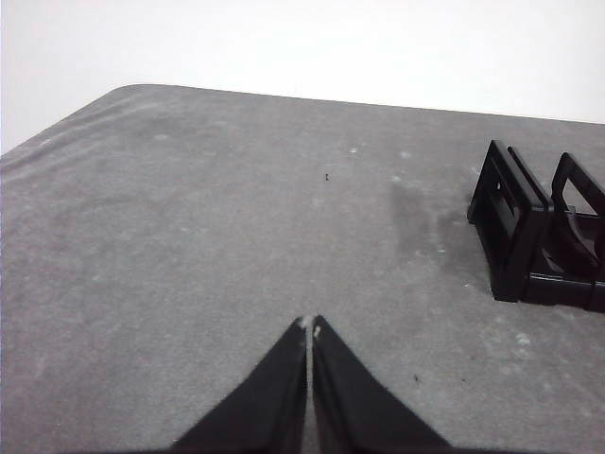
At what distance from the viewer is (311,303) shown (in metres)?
0.303

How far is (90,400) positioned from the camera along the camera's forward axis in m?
0.230

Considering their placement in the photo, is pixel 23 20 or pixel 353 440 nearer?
pixel 353 440

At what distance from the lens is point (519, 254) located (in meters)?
0.297

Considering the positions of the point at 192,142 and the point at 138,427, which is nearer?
the point at 138,427

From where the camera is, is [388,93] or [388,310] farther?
[388,93]

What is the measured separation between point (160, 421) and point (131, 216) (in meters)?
0.211

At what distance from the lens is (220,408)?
3.08 inches

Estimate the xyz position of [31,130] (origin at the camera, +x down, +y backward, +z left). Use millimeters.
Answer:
(-175, -771, 498)

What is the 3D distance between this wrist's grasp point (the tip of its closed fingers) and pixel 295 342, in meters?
0.019

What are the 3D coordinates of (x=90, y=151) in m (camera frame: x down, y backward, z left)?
(-0.086, -0.489, 0.249)

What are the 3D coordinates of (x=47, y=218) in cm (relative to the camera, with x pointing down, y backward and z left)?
(-0.8, -37.1, 22.5)

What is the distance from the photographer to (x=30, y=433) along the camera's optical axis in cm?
21.3

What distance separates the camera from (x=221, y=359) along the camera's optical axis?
25.8cm

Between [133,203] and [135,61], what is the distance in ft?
1.375

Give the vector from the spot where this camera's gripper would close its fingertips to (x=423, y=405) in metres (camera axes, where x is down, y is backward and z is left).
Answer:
(0.069, -0.117, -0.062)

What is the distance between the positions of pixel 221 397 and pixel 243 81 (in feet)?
1.931

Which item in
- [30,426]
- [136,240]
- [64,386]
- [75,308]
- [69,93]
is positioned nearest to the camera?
[30,426]

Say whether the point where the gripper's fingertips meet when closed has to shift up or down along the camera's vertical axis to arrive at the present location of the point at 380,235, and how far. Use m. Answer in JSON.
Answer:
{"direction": "up", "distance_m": 0.023}

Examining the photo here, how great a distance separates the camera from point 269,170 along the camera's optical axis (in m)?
0.476

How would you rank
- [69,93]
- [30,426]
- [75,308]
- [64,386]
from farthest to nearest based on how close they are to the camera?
[69,93] > [75,308] > [64,386] > [30,426]

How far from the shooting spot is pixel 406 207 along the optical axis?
0.427 meters

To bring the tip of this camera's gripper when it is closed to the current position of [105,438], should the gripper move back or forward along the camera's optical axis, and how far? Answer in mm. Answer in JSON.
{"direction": "forward", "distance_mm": 90}

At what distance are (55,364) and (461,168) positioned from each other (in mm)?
447

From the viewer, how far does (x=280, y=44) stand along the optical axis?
679mm

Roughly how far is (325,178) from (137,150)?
221 millimetres

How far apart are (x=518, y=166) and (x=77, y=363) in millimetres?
326
